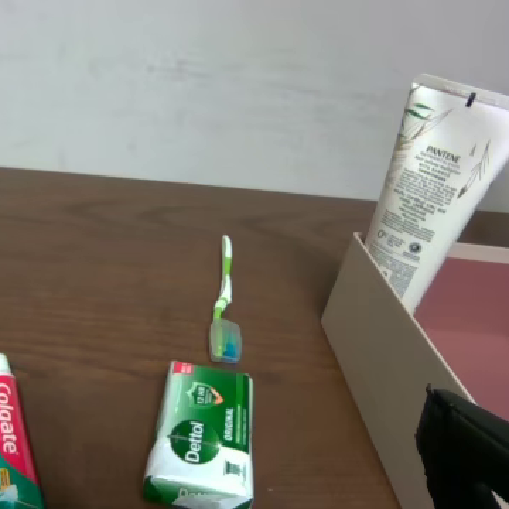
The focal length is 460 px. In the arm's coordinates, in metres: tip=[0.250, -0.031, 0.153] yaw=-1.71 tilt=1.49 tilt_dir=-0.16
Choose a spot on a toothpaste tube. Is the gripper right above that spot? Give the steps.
Toothpaste tube: pixel (10, 472)
Where the gripper would land: below the picture
Gap right in the picture ~ -0.068 m
Gap up in the picture ~ 0.078 m
Picture right, in the arm's axes = (cos(yaw), sin(yaw)) = (cos(-1.71), sin(-1.71)) = (-0.139, -0.990)
Picture up, in the arm's axes = (-sin(yaw), cos(yaw)) = (0.990, -0.139)
Move = gap right * picture right + gap up * picture up = -0.068 * (-0.139, -0.990) + 0.078 * (0.990, -0.139) = (0.087, 0.056) m
Target = tip + move = (0.250, -0.031) + (0.087, 0.056) = (0.337, 0.025) m
Distance to move = sqrt(0.087**2 + 0.056**2) = 0.103 m
Lined up (within 0.02 m)? 0.103 >= 0.02, so no
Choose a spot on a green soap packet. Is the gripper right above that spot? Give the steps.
Green soap packet: pixel (198, 475)
Where the gripper would land: below the picture
Gap right in the picture ~ 0.028 m
Gap up in the picture ~ 0.080 m
Picture right, in the arm's axes = (cos(yaw), sin(yaw)) = (cos(-1.71), sin(-1.71)) = (-0.139, -0.990)
Picture up, in the arm's axes = (-sin(yaw), cos(yaw)) = (0.990, -0.139)
Move = gap right * picture right + gap up * picture up = 0.028 * (-0.139, -0.990) + 0.080 * (0.990, -0.139) = (0.075, -0.039) m
Target = tip + move = (0.250, -0.031) + (0.075, -0.039) = (0.325, -0.070) m
Distance to move = sqrt(0.075**2 + (-0.039)**2) = 0.085 m
Lined up (within 0.02 m)? 0.085 >= 0.02, so no
